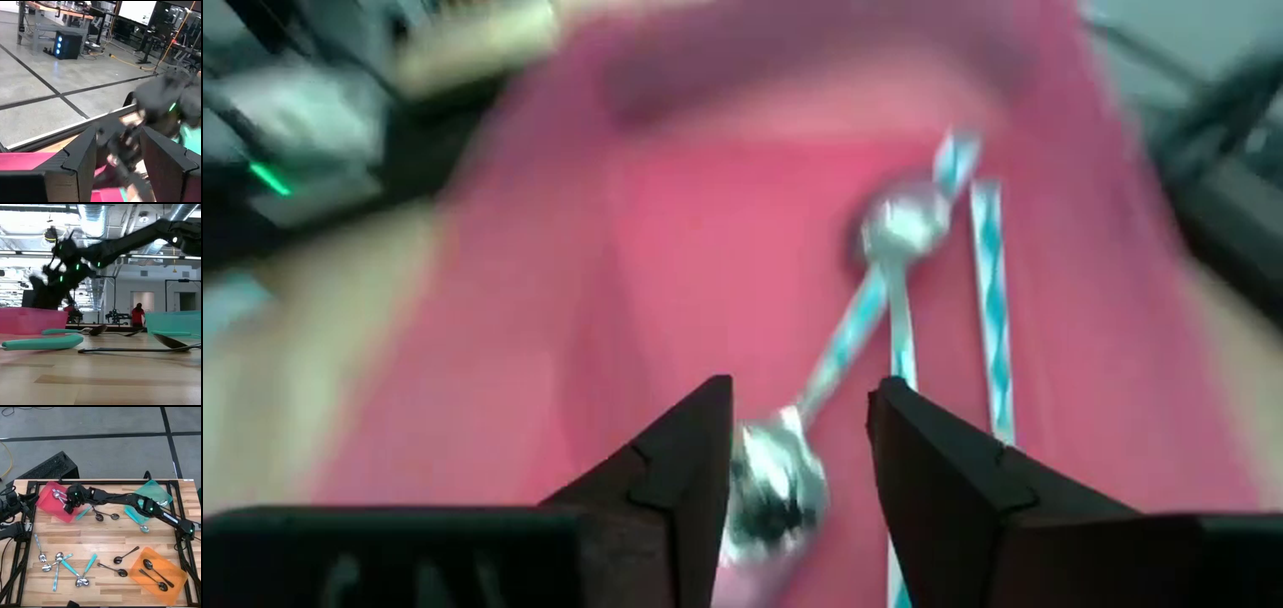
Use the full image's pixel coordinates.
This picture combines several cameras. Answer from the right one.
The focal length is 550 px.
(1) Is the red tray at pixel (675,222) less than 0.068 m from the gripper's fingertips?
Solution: No
